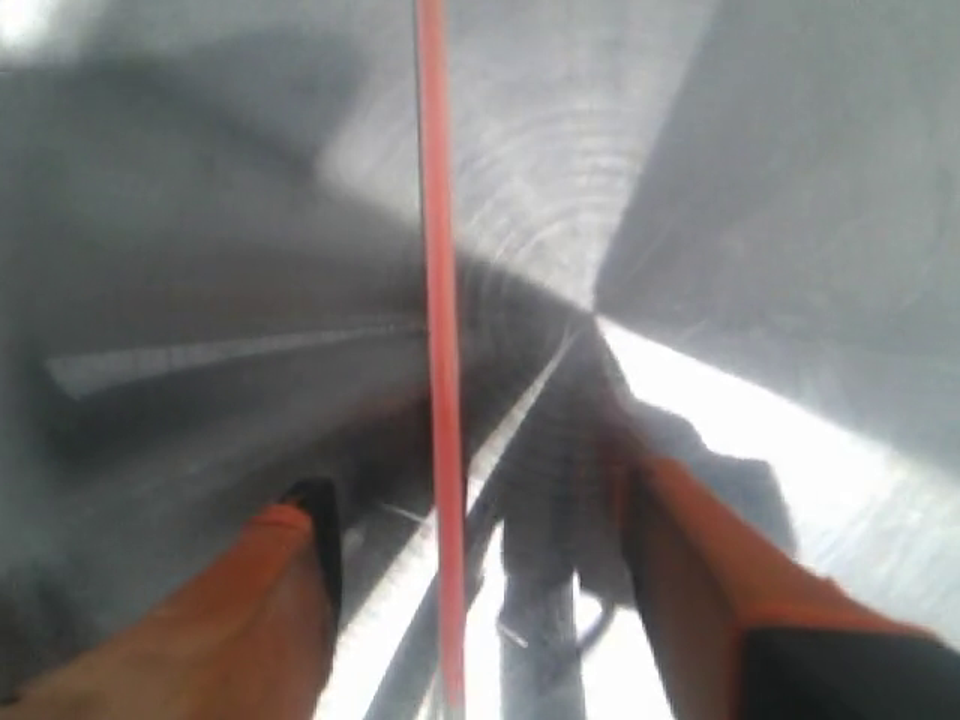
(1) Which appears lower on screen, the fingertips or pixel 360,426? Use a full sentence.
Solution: The fingertips are lower in the image.
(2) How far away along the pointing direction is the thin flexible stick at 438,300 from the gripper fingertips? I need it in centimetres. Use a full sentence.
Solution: Along the gripper's pointing direction, the thin flexible stick at 438,300 lies ahead of the fingertips by 3.3 centimetres.
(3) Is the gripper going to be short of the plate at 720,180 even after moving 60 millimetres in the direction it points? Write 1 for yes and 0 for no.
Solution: 0
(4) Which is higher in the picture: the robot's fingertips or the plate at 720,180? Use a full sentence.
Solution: The plate at 720,180 is higher in the picture.
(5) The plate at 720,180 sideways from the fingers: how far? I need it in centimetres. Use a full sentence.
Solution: With respect to the gripper tips, the lateral displacement of the plate at 720,180 is 4.4 centimetres to the right.
